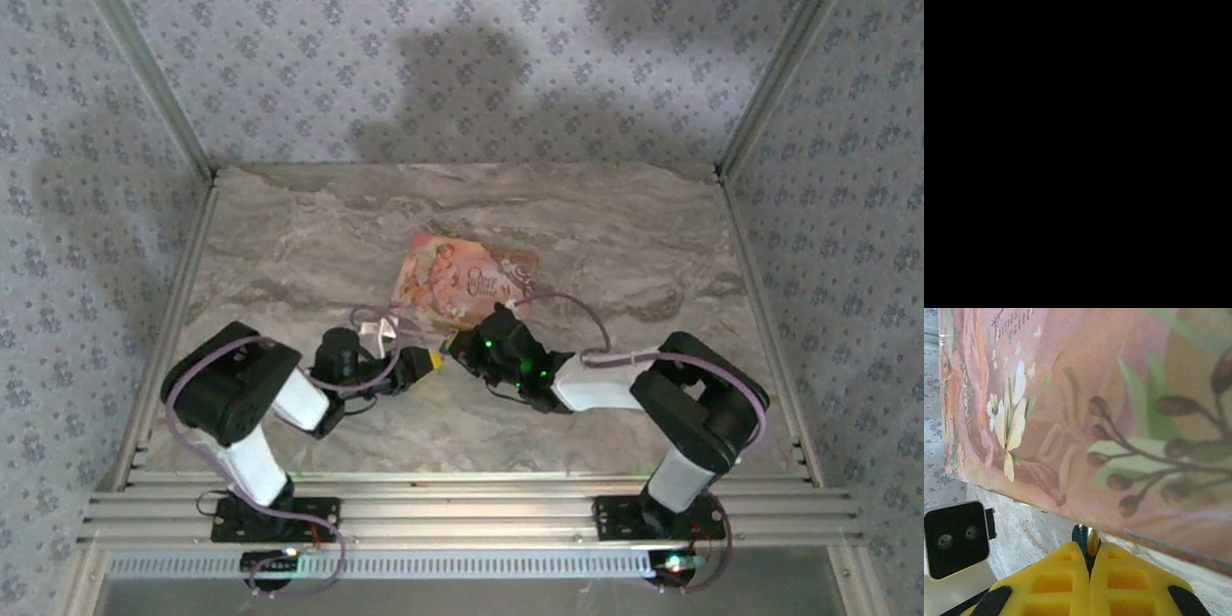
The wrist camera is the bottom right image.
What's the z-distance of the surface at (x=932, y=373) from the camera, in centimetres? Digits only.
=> 64.3
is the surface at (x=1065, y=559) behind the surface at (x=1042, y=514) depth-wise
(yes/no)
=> no
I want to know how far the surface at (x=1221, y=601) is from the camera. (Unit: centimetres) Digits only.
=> 10.8
